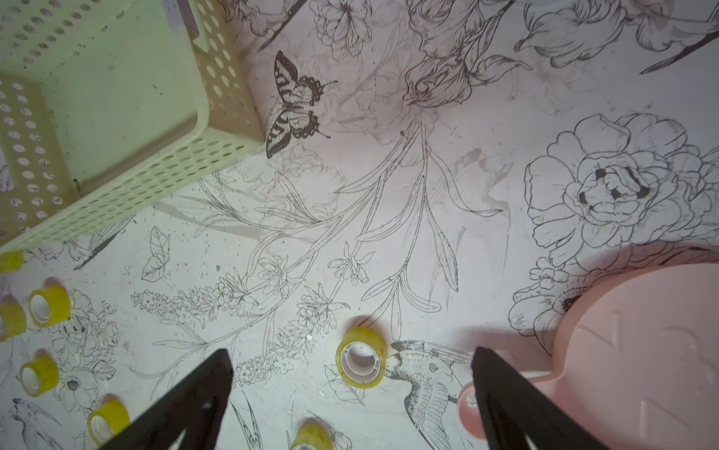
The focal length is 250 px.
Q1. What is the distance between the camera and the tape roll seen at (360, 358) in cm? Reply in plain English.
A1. From the viewpoint of this photo, the tape roll seen at (360, 358) is 24.0 cm away.

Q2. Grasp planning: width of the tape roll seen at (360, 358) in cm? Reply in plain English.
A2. The physical width of the tape roll seen at (360, 358) comes out to 4.5 cm.

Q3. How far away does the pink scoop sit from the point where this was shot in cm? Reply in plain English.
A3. The camera is separated from the pink scoop by 18.6 cm.

